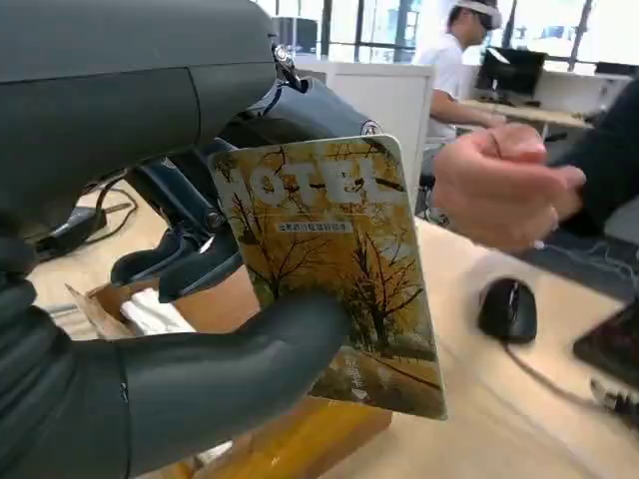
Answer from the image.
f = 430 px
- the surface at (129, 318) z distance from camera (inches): 14
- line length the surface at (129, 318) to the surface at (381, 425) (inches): 8
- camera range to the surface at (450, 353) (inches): 16
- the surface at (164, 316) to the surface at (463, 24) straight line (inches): 73
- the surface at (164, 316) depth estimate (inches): 14
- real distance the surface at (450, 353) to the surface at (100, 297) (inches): 12
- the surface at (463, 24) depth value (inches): 69
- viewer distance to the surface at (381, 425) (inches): 13
